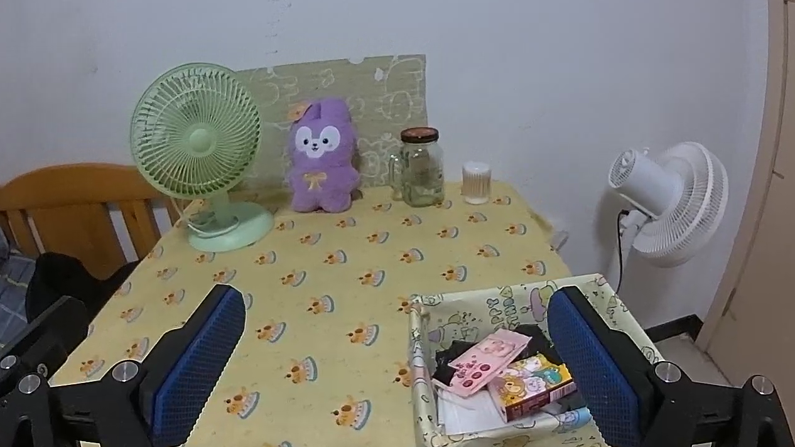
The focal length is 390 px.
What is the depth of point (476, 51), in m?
0.746
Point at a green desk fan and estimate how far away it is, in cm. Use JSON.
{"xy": [194, 129], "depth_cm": 50.2}
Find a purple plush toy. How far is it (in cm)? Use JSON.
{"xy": [323, 138], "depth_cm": 72.2}
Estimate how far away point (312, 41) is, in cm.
72.8
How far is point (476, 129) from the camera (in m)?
0.806
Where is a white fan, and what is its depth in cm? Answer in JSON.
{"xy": [679, 189], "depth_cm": 65.2}
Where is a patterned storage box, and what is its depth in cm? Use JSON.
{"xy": [539, 444], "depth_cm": 20.9}
